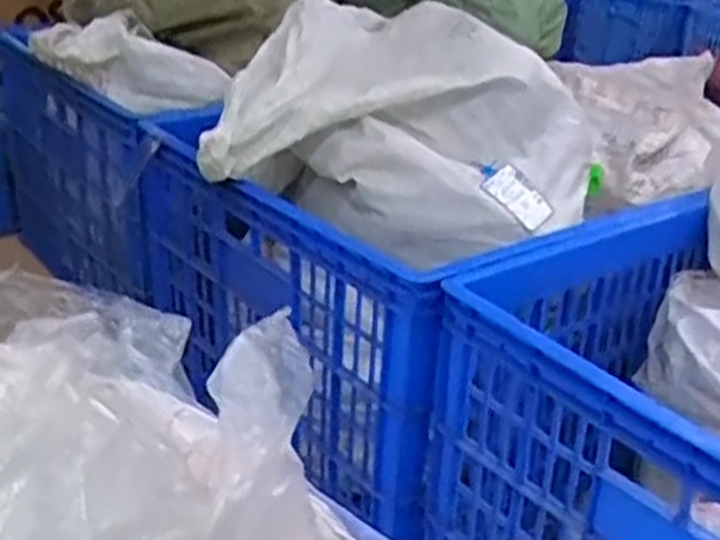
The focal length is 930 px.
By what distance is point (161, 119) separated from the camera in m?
1.417

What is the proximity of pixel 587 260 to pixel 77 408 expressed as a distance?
974 mm

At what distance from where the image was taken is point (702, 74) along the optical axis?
4.793 feet

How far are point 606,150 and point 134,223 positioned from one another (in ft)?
2.583

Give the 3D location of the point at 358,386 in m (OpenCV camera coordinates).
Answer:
(-0.001, 0.152, 1.216)

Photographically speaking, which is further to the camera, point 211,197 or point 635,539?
point 211,197

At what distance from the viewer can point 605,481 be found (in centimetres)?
96.3

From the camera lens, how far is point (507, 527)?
1131mm

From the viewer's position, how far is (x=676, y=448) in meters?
0.857

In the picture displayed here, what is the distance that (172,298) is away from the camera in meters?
1.538

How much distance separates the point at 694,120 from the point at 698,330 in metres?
0.473

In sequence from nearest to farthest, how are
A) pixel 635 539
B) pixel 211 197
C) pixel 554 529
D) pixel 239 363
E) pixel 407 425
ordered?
pixel 239 363
pixel 635 539
pixel 554 529
pixel 407 425
pixel 211 197

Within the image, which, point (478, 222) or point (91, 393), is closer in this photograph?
point (91, 393)

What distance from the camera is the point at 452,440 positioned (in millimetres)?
1134

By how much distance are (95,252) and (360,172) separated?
0.675 m

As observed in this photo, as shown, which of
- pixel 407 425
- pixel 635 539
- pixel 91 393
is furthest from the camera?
pixel 407 425

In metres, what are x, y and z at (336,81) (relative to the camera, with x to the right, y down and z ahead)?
(-0.036, -0.288, 1.420)

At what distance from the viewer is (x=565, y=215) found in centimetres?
131.2

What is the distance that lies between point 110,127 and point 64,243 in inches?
13.78

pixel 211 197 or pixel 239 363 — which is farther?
pixel 211 197

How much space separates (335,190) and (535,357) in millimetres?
455

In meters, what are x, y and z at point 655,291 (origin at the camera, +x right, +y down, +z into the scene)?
(0.413, 0.030, 1.297)

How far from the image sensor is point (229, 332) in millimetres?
1483
